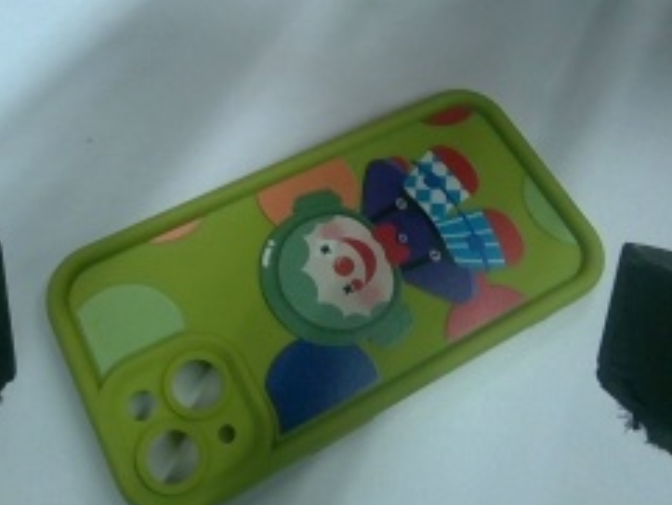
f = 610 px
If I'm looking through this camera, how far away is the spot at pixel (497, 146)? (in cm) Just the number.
19.4
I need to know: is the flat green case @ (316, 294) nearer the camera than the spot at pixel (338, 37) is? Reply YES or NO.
YES.
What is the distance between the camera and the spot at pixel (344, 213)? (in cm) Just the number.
17.6
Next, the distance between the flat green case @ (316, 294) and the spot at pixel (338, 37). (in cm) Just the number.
10.0
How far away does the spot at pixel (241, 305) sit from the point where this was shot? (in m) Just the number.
0.161
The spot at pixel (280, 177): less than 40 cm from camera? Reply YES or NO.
YES.
